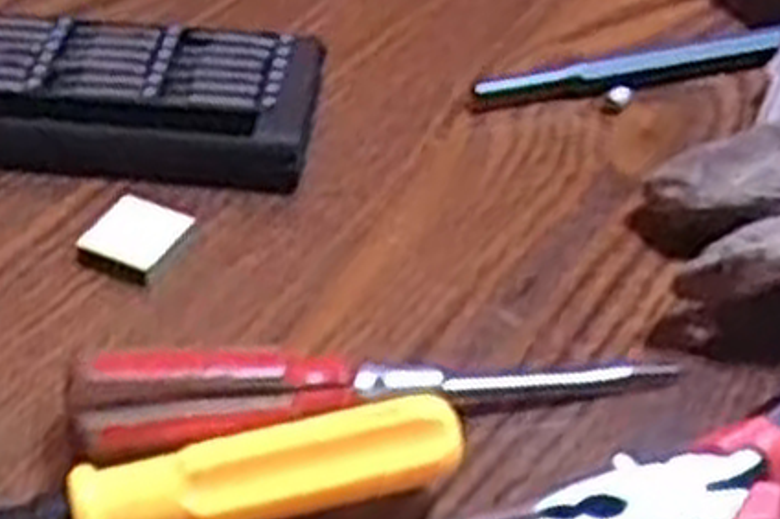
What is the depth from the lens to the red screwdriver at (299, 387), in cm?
33.4
